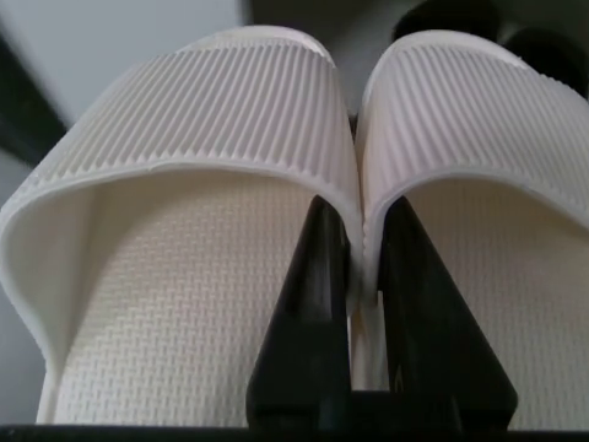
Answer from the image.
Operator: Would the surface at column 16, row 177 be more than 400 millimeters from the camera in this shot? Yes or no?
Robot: yes
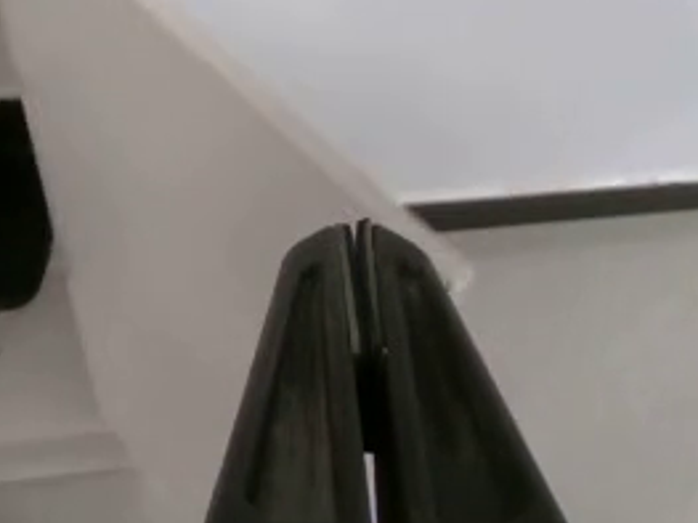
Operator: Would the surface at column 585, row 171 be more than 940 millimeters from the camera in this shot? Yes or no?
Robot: yes
